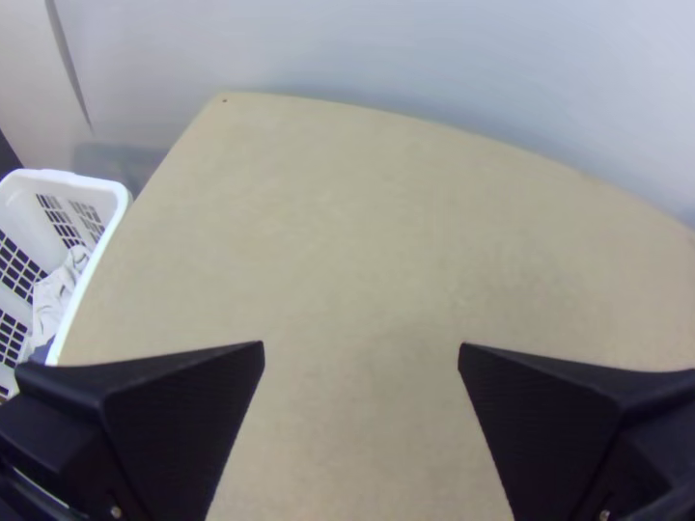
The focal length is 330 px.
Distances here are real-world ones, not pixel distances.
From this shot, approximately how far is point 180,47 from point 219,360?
524 mm

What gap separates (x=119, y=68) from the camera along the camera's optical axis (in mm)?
416

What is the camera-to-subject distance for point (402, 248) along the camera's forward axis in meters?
0.32

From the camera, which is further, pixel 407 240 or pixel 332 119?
pixel 332 119

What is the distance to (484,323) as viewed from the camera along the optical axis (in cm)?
28.3

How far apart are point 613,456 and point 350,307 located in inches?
9.91

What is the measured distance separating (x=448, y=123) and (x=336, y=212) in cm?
25.1

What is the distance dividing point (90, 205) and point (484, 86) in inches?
23.03

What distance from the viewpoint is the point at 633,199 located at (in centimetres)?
40.9

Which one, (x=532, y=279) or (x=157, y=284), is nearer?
(x=157, y=284)

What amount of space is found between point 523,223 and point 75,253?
729mm

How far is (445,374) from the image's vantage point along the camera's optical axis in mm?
258

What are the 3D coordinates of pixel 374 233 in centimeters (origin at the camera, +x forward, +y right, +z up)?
(32.5, 2.6, 2.6)

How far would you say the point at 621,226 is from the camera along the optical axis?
36.9 centimetres

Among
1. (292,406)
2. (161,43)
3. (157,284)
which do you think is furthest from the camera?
(161,43)

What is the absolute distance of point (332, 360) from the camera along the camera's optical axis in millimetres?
259

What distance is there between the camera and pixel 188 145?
14.95 inches

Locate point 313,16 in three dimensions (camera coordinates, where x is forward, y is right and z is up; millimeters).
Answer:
(347, -47, 317)

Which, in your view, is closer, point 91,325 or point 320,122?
point 91,325

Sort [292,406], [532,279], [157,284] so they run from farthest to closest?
1. [532,279]
2. [157,284]
3. [292,406]

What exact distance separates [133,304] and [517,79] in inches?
20.91

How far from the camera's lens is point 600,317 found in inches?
11.48

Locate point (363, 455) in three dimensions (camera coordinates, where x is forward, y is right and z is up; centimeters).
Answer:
(22.1, 1.1, -14.8)
